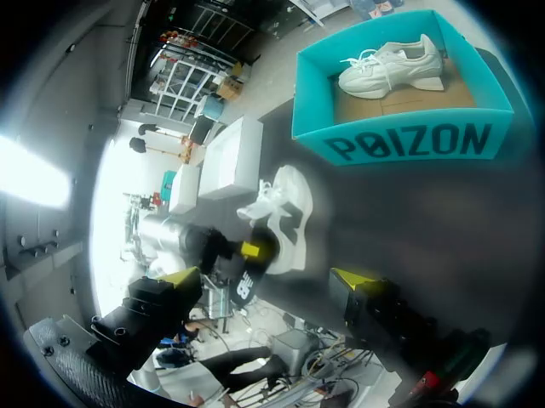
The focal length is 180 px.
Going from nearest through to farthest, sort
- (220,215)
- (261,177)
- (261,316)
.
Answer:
1. (261,177)
2. (220,215)
3. (261,316)

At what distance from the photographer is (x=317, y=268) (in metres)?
0.41

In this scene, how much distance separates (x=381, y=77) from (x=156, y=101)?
5.56m

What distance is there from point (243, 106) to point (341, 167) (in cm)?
273.7

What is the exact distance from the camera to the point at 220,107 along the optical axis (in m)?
3.28

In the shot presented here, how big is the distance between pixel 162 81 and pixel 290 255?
14.781 feet

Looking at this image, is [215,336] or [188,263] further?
[215,336]

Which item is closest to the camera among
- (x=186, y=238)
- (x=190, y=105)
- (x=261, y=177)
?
(x=186, y=238)

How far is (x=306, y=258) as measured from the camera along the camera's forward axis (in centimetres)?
43.9

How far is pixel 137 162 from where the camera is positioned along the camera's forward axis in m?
3.54

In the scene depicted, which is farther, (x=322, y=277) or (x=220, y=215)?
(x=220, y=215)

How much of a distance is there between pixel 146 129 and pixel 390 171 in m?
5.09

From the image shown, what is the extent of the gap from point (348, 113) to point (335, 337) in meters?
1.23

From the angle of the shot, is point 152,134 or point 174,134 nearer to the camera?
point 152,134

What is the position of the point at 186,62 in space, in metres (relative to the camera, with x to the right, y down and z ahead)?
(-1.386, -2.468, 2.144)

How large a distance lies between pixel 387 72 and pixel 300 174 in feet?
1.15

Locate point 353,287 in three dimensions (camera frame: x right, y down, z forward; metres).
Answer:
(0.043, 0.041, 0.074)

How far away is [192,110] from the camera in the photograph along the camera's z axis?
409.2cm

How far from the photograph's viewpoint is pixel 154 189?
378.8 cm

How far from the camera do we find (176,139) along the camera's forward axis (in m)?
4.23

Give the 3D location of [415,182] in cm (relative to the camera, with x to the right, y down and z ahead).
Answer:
(28.5, -4.4, 25.8)

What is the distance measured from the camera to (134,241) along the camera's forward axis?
126.7 centimetres

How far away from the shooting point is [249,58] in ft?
9.12
